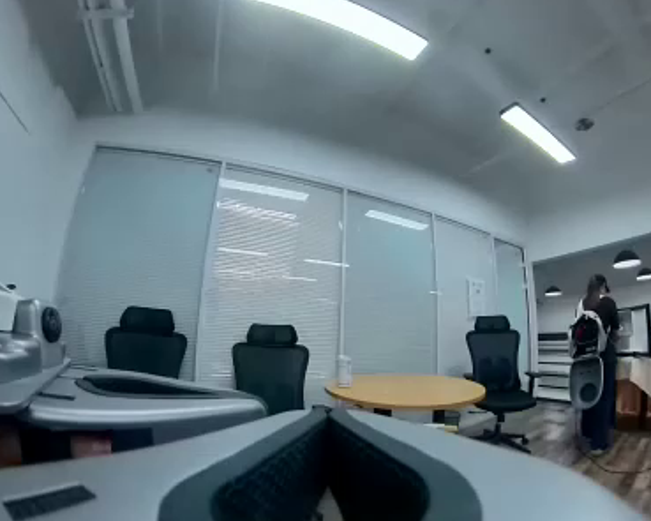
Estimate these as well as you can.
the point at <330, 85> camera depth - 255 cm.
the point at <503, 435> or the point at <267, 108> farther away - The point at <267, 108>.
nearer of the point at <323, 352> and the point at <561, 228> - The point at <323, 352>.
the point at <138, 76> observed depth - 195 cm.
